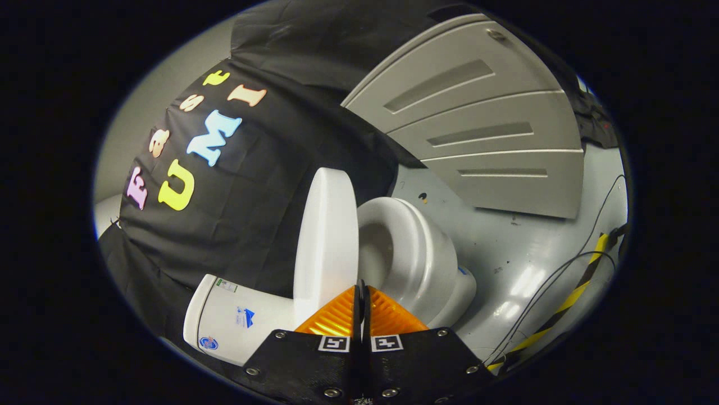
what depth is the grey panelled door @ <477, 129> at
Report lengths in cm. A rough figure will do. Spell it out.
Twenty-two centimetres.
Relative to the spot at pixel <454, 89>, how far back does the tank @ <233, 320> sit? Report lengths in cm. A rough figure will do. Spell it out.
Ten centimetres.
Tell me how far into the scene the spot at pixel <330, 133> sits, measured from the camera. Report lengths in cm. A rough figure will do. Spell it out.
Ninety-nine centimetres.
For the spot at pixel <401, 160> and the spot at pixel <269, 141>, how much farther from the camera is the first? Report lengths in cm. A rough figure will do. Spell it out.
Twenty-six centimetres.
Find the depth of the spot at pixel <401, 160>. Report lengths in cm. A rough figure will do. Spell it out.
One hundred ten centimetres.
How far does the grey panelled door @ <477, 129> sit from the spot at pixel <401, 160>? Report lengths in cm. A rough figure will do. Spell it out.
Ninety centimetres.
Range to the spot at pixel <263, 146>? Report lengths in cm. A rough figure will do. Spell it out.
Eighty-three centimetres.
